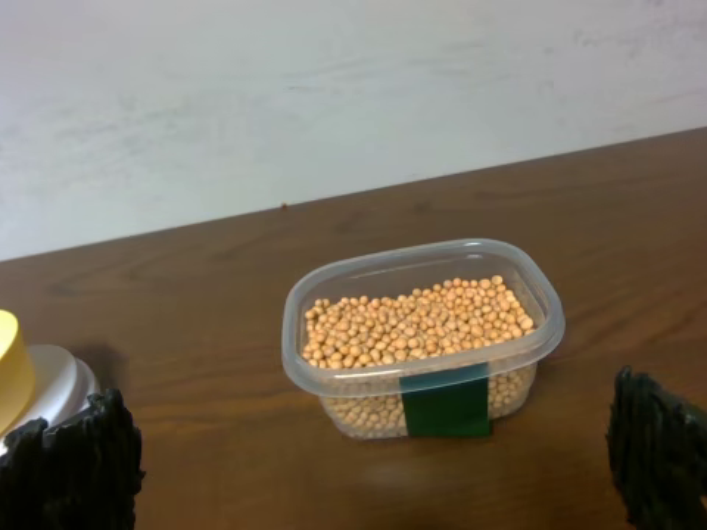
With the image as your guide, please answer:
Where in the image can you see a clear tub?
[336, 384]

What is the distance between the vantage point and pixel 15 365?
30.2 cm

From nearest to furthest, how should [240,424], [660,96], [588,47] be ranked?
1. [240,424]
2. [588,47]
3. [660,96]

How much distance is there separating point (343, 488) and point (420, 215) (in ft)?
1.091

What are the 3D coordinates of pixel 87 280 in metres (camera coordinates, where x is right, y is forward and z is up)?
(-0.303, 0.547, -0.018)

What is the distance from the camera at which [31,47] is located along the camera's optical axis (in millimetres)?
510

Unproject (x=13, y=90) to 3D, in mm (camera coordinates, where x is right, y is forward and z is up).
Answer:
(-376, 529, 194)

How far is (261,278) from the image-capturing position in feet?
1.580

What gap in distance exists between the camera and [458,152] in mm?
604

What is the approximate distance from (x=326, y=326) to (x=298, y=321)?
0.058 ft

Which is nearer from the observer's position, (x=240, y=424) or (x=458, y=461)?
(x=458, y=461)

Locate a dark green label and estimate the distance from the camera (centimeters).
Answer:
[445,405], 26.1 centimeters

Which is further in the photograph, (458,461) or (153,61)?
(153,61)

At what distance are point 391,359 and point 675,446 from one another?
0.639 ft

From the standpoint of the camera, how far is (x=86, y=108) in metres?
0.544

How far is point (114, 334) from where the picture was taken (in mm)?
444

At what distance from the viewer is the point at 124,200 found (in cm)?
60.4

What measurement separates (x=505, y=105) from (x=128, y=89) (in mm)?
441

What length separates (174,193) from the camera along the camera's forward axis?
60.3cm
